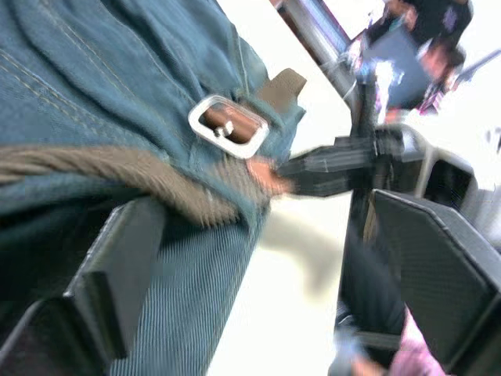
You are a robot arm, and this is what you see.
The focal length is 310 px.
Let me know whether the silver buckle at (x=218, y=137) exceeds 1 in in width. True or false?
True
